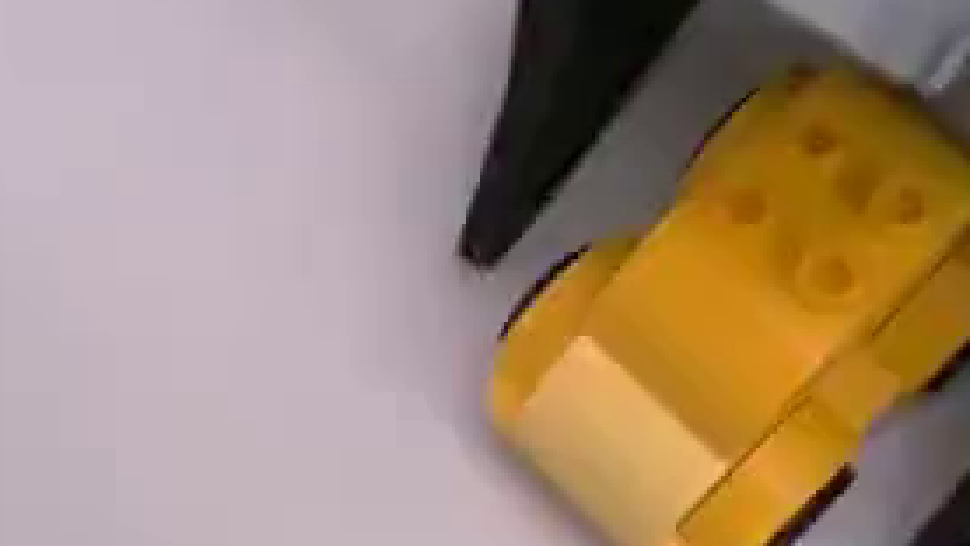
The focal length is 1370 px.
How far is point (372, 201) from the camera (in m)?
0.278
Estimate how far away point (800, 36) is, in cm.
28.0
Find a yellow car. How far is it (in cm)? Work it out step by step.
Location: (740, 320)
Edges: (573, 505), (947, 131)
Span in pixels = √((947 - 573)² + (505 - 131)²) = 529 px
Physical span ≈ 8.3 cm
Distance from the camera = focal length × physical span / span in pixels = 1370 × 8.3 / 529 = 21.5 cm
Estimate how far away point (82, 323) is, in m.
0.276
